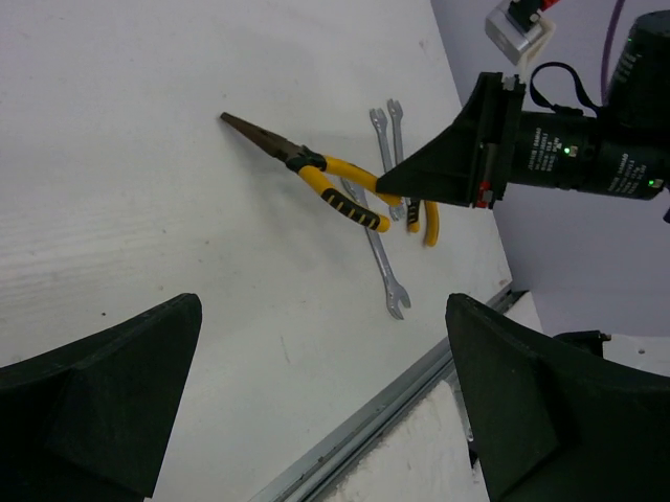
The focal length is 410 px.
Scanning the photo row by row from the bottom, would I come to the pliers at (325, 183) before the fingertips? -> No.
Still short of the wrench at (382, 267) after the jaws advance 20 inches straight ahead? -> No
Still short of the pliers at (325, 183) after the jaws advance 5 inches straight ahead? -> Yes
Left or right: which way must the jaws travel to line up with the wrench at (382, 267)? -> Pretty sure it's right.
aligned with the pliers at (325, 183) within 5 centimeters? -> No
